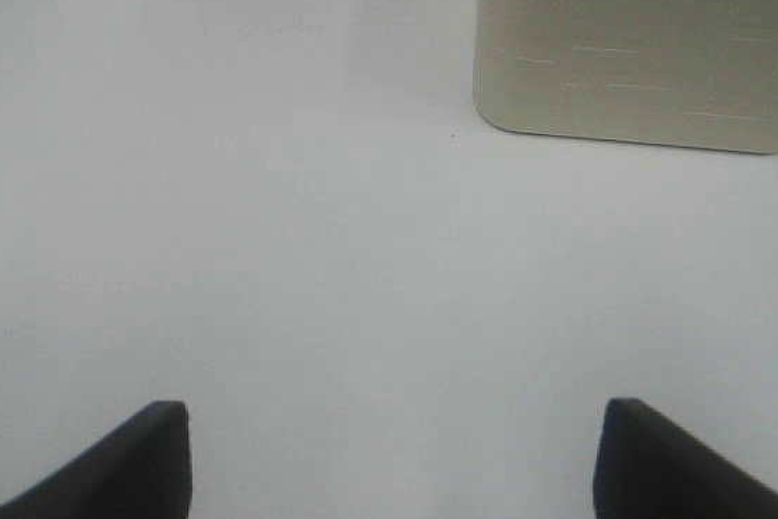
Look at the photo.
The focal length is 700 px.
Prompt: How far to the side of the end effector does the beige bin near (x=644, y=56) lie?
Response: To line the gripper up with the beige bin near (x=644, y=56), it needs to move 6 inches right.

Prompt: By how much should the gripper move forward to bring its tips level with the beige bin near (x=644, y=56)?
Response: The gripper's remaining advance to be level with the beige bin near (x=644, y=56) is 12 inches.

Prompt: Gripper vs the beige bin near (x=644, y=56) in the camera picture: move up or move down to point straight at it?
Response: In the camera picture, the jaws need to travel toward the beige bin near (x=644, y=56) by going up.

